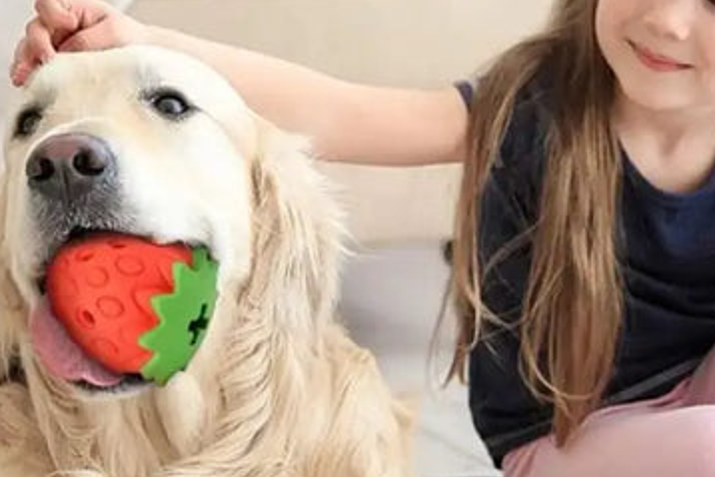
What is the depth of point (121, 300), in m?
1.547
